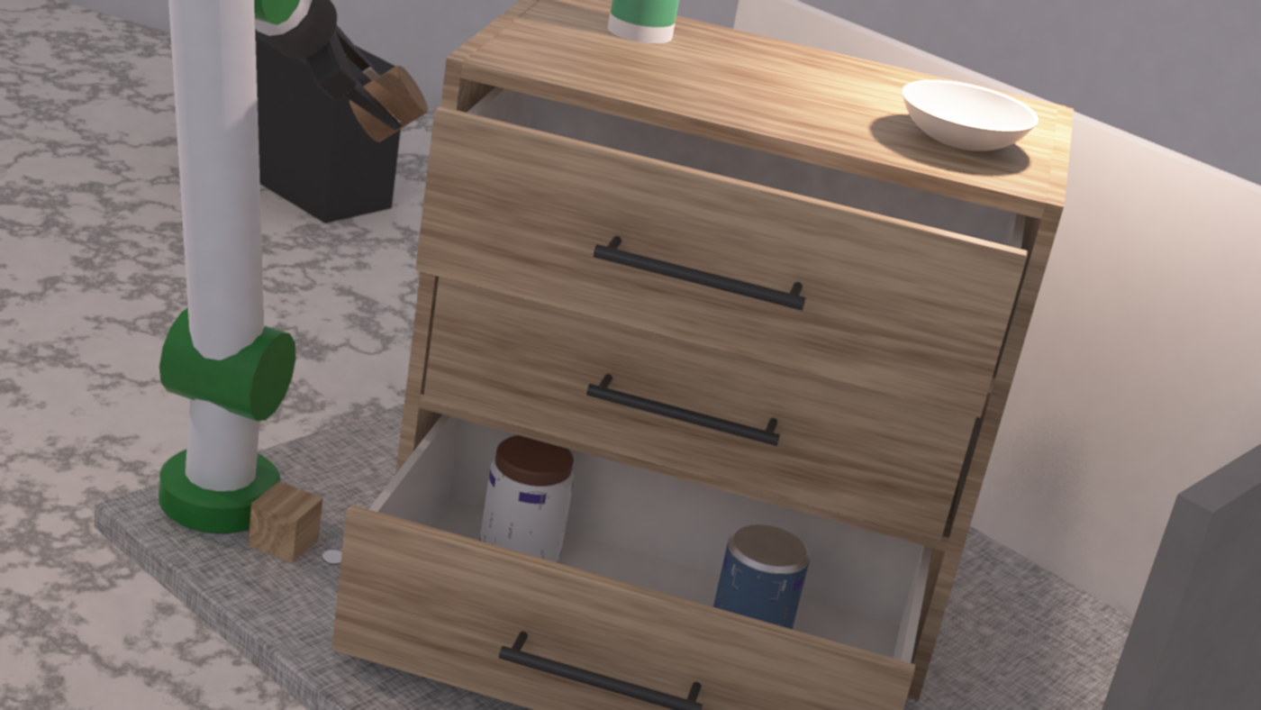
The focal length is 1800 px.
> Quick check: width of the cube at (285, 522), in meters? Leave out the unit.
0.07
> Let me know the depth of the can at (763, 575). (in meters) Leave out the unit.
1.56
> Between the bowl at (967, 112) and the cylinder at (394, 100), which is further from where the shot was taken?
cylinder
